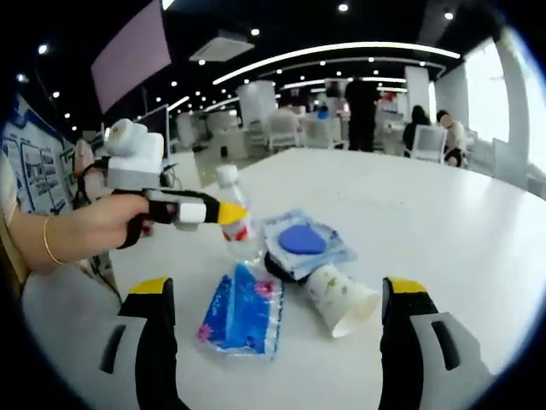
Along the viewing direction, how far away is the tissue pack near column 243, row 312?
[1] 29.1cm
[2] 10.2cm
[3] 20.5cm
[4] 14.5cm
3
Which has the larger distance to the camera, pixel column 316, row 338 or the bottle near column 236, row 229?
[1] pixel column 316, row 338
[2] the bottle near column 236, row 229
2
Quick one: depth of pixel column 373, row 65?
[1] 750.3cm
[2] 378.1cm
2
For my depth test, please say which of pixel column 206, row 260 and pixel column 263, row 154 is the farther object.
[1] pixel column 206, row 260
[2] pixel column 263, row 154
2
Estimate how far from the lens pixel column 322, row 124 is.
[1] 50.6cm
[2] 217.3cm
[3] 82.3cm
[4] 133.7cm
2
What is the distance between the camera and pixel column 326, row 232?
[1] 33.7cm
[2] 69.7cm
1
How far back from the lens is pixel column 333, row 118?
[1] 289.9cm
[2] 182.8cm
1
